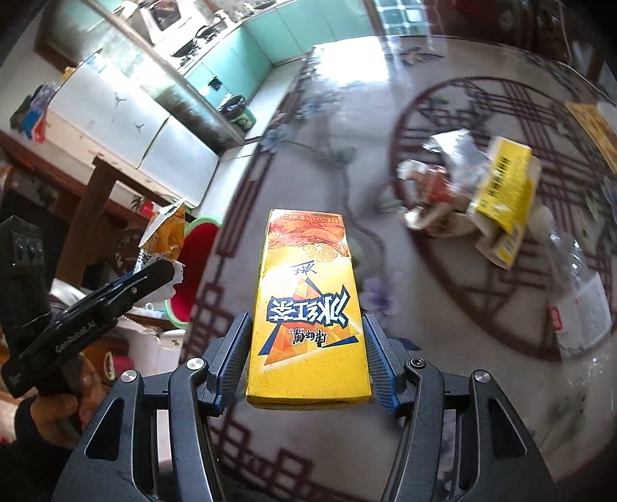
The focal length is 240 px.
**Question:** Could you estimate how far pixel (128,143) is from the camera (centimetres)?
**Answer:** Around 108.0 cm.

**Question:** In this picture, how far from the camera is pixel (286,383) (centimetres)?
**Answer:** The depth is 8.8 cm.

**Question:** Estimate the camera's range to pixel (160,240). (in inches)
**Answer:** About 6.4 in.

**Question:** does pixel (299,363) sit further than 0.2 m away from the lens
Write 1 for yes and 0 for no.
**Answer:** 0

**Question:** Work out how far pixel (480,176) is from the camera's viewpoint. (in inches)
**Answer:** About 6.2 in from the camera.

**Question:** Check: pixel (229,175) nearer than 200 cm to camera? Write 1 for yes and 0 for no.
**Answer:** 1

